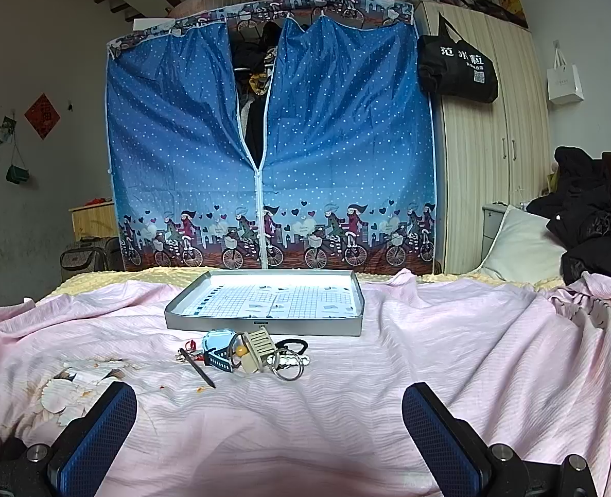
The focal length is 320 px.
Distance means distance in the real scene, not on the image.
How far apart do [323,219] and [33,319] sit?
109.2 centimetres

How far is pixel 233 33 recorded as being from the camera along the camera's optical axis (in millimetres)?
1252

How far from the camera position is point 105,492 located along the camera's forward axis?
0.172 m

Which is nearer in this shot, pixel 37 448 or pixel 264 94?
pixel 37 448

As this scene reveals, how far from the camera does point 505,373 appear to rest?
1.062 ft

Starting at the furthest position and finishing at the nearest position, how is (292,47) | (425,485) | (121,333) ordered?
1. (292,47)
2. (121,333)
3. (425,485)

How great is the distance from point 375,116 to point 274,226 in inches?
25.42

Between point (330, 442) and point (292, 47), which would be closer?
point (330, 442)

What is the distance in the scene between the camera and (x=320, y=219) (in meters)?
1.314

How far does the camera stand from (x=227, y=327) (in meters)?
0.497

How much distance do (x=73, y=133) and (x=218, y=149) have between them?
81.40 inches

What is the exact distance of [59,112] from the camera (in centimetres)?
200.9

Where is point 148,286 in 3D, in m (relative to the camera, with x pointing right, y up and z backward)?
(-0.329, -0.074, -0.605)

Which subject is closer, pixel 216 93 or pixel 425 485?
pixel 425 485

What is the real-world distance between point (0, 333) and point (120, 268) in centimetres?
122.4

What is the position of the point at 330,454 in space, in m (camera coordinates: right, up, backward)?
(0.026, -0.177, -0.233)

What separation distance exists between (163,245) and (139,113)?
0.680 meters

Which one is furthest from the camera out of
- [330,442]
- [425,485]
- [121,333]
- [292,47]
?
[292,47]

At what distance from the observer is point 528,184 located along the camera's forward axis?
1282mm

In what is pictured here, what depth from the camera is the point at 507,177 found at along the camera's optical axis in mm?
1289

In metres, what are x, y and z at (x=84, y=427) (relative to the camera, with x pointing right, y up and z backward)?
(-0.061, -0.048, -0.061)

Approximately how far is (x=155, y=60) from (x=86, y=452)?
1666 mm

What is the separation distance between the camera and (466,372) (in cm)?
35.3
